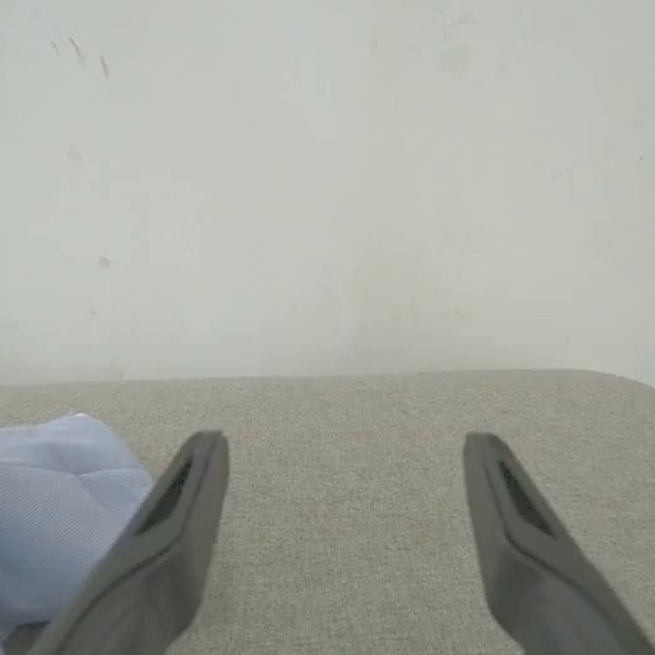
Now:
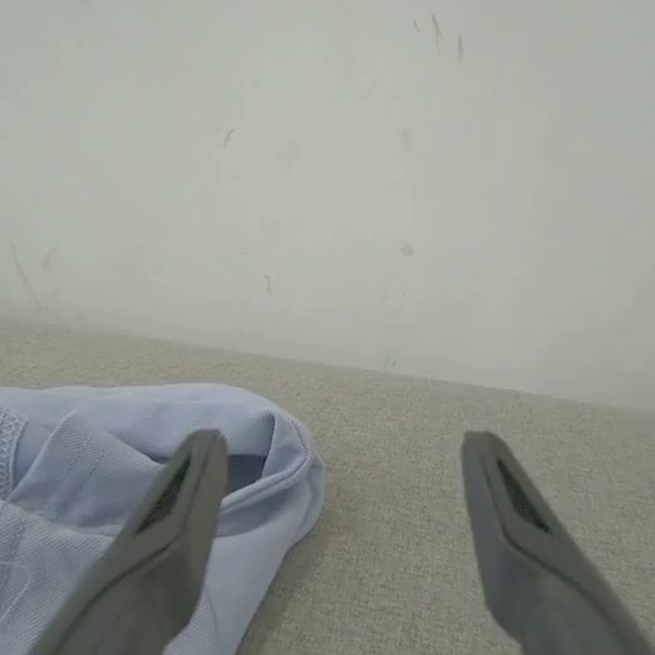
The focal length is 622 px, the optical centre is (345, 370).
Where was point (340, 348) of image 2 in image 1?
[63, 369]
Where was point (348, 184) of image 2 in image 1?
[29, 205]
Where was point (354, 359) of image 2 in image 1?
[80, 378]
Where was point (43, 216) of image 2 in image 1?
out of view
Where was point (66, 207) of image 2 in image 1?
out of view
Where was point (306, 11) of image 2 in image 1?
out of view
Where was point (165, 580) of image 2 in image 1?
on the gripper
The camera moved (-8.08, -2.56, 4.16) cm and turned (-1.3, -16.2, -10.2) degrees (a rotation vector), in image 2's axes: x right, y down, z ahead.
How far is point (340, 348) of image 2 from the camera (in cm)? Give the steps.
Match in image 1: (63, 369)
Lens distortion: small
Corrected for the turn = (63, 369) rotated by (1.3, 16.2, 10.2) degrees = (260, 324)
Disparity in x = 260 - 340 = -80 px
Pixels from centre = 260 - 345 = -85 px
Depth = (focal length × move right - pixels from centre × move ahead) / disparity = (622 × (-8.08) - (-85) × 4.16) / (-80) = (-5025.76 - (-353.6)) / (-80) = -4672.16 / (-80) = 58.4 cm
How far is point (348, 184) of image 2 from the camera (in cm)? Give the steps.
Match in image 1: (29, 205)
Lens distortion: small
Corrected for the turn = (29, 205) rotated by (1.3, 16.2, 10.2) degrees = (256, 171)
Disparity in x = 256 - 348 = -92 px
Pixels from centre = 256 - 345 = -89 px
Depth = (focal length × move right - pixels from centre × move ahead) / disparity = (622 × (-8.08) - (-89) × 4.16) / (-92) = (-5025.76 - (-370.24)) / (-92) = -4655.52 / (-92) = 50.6 cm
